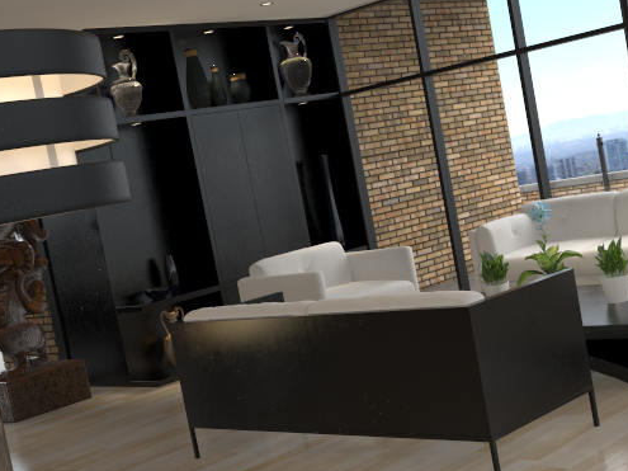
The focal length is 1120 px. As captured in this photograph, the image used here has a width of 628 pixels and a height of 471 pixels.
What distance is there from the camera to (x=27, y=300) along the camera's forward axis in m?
8.53

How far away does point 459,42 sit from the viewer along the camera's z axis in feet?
30.4

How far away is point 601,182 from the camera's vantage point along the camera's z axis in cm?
855

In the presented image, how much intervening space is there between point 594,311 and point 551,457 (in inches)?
61.5

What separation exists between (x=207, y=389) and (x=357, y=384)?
1094mm

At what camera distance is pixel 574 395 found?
502 cm

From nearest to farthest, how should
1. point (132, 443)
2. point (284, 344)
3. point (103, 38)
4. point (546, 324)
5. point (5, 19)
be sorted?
point (546, 324), point (284, 344), point (132, 443), point (5, 19), point (103, 38)

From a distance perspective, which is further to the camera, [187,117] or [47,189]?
[187,117]

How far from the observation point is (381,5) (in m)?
9.79

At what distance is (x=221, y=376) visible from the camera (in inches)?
226

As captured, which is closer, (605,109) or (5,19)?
(5,19)

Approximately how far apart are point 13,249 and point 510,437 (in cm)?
464

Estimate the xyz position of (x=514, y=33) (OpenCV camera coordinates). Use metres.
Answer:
(1.58, -1.59, 8.82)

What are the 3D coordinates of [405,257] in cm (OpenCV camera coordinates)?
(66, 16, 802)

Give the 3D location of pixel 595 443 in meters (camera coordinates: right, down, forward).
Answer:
(1.24, 0.92, 4.87)

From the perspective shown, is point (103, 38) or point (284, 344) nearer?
point (284, 344)

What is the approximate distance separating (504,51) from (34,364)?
4.45 meters

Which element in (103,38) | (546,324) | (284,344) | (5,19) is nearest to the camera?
(546,324)

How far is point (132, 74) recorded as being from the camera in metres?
9.09

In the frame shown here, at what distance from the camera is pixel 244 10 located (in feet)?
29.3

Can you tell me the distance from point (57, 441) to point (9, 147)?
6.00m

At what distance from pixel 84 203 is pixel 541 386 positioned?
11.7 feet

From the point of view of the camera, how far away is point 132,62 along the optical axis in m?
8.89
